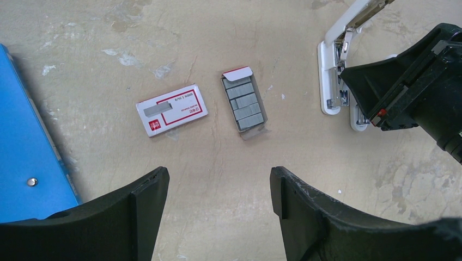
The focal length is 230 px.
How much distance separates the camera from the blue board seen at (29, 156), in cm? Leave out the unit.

20.2

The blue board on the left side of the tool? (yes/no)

Yes

